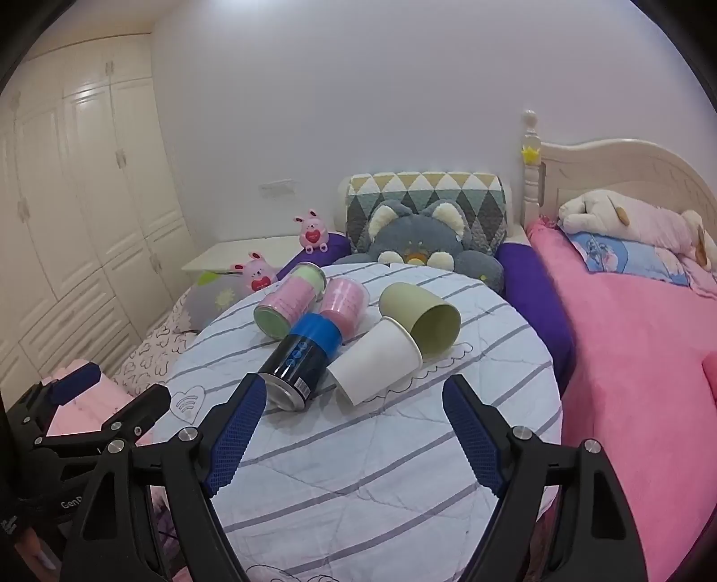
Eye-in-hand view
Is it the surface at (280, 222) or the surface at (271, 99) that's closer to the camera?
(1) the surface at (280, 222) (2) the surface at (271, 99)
(2)
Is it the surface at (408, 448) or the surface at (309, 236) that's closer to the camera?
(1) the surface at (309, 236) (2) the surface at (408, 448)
(2)
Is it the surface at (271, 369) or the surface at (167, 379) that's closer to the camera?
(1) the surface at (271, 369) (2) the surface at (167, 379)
(1)
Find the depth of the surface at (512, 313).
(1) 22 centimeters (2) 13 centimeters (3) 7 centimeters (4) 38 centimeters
(4)
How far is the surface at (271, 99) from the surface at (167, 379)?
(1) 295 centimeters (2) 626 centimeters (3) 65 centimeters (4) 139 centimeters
(4)
